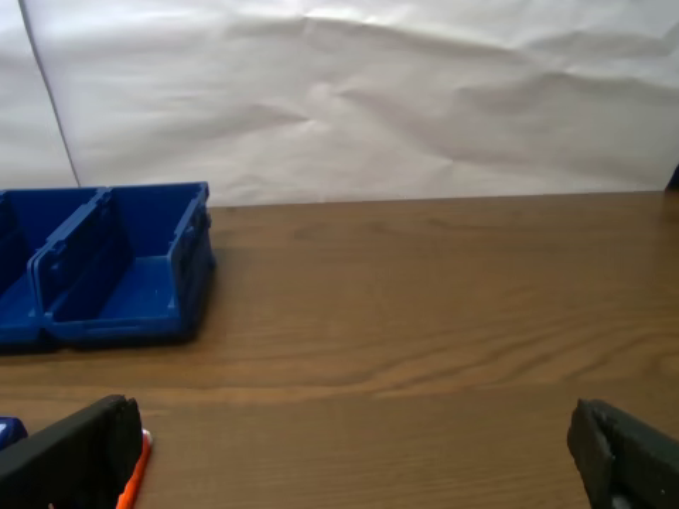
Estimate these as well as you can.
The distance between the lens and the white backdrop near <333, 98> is 54 centimeters.
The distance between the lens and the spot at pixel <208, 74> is 52 centimeters.
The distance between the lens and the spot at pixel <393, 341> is 37 centimeters.
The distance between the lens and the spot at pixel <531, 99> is 56 centimeters.
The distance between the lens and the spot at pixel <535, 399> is 32 centimeters.
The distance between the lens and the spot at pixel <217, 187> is 58 centimeters.
